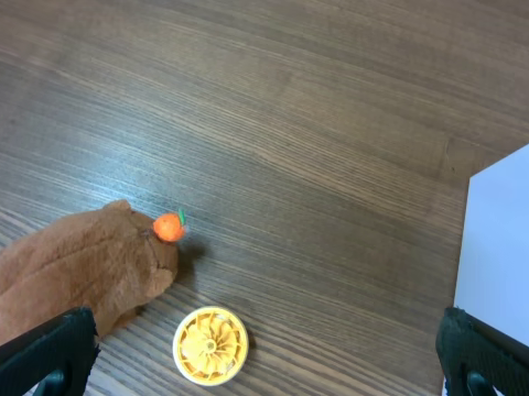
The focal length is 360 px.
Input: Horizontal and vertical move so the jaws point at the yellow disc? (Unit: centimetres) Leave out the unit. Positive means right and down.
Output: [-4, 12]
